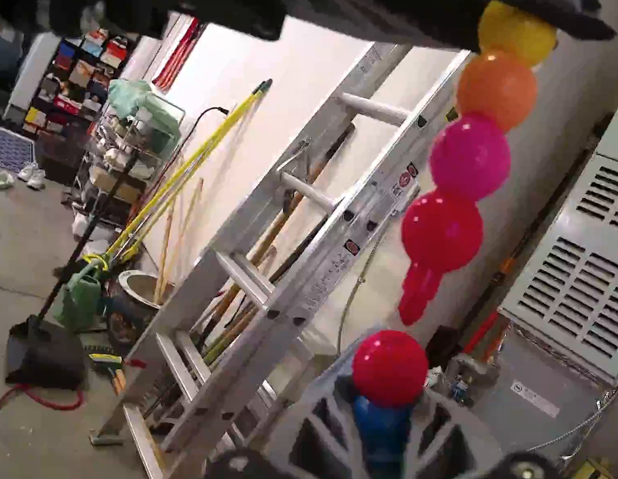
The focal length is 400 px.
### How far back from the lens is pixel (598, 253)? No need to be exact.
0.9 metres

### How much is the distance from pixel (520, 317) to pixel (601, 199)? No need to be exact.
0.4 metres

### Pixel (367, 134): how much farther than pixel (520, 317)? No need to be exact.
0.6 metres

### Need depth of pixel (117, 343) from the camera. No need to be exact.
1.8 metres

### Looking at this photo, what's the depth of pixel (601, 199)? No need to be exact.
0.9 metres

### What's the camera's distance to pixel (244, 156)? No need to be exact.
2.1 metres

